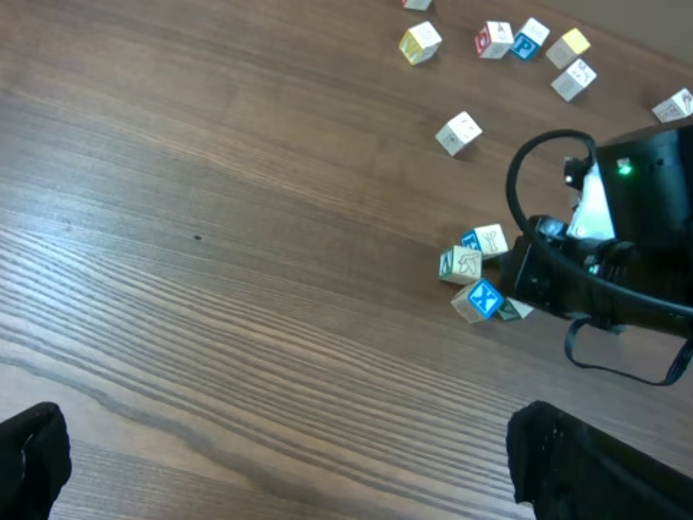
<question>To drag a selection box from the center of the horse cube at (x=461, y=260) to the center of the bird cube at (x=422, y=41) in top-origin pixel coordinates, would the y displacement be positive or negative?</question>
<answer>negative</answer>
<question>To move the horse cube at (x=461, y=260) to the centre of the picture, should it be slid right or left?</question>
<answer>left</answer>
